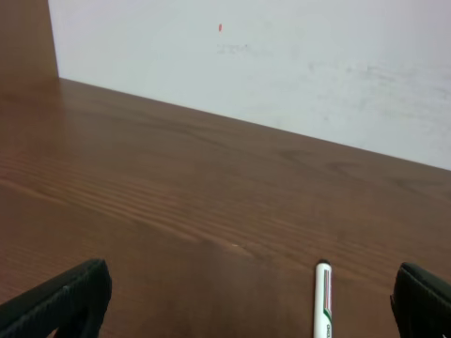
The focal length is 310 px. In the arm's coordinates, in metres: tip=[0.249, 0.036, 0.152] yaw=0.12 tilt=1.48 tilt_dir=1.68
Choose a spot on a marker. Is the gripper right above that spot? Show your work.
Marker: at (323, 322)
Spot straight below the gripper: below the image
Error right in the image ≈ 0.089 m
Error up in the image ≈ 0.088 m
Image right, in the arm's axes = (cos(yaw), sin(yaw)) = (cos(0.12), sin(0.12)) = (0.993, 0.120)
Image up, in the arm's axes = (-sin(yaw), cos(yaw)) = (-0.120, 0.993)
Move = error right × image right + error up × image up = 0.089 × (0.993, 0.120) + 0.088 × (-0.120, 0.993) = (0.078, 0.098) m
New position = tip + move = (0.249, 0.036) + (0.078, 0.098) = (0.327, 0.134) m
Length of the move = √(0.078² + 0.098²) = 0.125 m
Lined up (within 0.02 m)? 0.125 ≥ 0.02, so no
